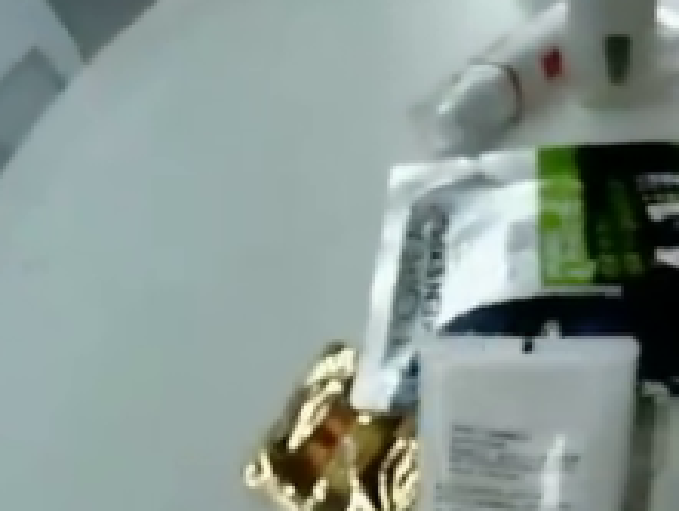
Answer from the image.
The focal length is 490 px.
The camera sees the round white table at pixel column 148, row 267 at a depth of 28.0 cm.
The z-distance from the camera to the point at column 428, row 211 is 20.0 cm.
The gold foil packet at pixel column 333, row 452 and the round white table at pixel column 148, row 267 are 17.8 cm apart.
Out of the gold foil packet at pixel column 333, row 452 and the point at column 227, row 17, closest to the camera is the gold foil packet at pixel column 333, row 452.
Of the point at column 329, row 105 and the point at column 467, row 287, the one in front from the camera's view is the point at column 467, row 287.
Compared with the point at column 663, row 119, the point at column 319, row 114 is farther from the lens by 10.7 cm.
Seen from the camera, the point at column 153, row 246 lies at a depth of 29.1 cm.
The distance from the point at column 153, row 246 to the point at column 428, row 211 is 17.7 cm.
